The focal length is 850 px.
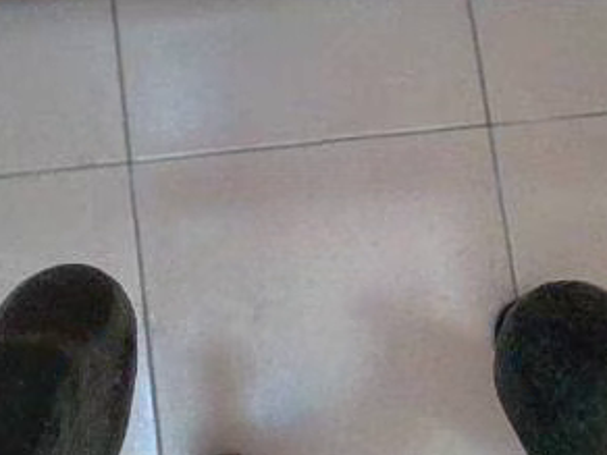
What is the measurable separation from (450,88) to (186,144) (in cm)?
21.7

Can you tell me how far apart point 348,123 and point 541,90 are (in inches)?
6.37

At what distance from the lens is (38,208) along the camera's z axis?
64.0 centimetres

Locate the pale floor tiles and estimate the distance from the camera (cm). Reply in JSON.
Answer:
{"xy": [300, 293], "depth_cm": 65.5}

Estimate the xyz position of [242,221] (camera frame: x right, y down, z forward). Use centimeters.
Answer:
(-4.9, -0.5, 65.7)

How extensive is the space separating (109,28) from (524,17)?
33.7 cm

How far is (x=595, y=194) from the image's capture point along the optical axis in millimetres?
689

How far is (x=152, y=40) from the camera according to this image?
664mm

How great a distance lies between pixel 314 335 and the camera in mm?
651

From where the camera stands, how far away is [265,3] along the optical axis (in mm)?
676

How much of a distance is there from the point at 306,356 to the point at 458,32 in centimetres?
28.9

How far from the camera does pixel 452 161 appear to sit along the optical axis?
26.75 inches

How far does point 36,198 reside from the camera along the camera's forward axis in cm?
64.0

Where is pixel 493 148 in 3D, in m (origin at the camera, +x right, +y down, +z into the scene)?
(0.152, -0.064, 0.684)

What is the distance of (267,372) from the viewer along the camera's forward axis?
25.37 inches
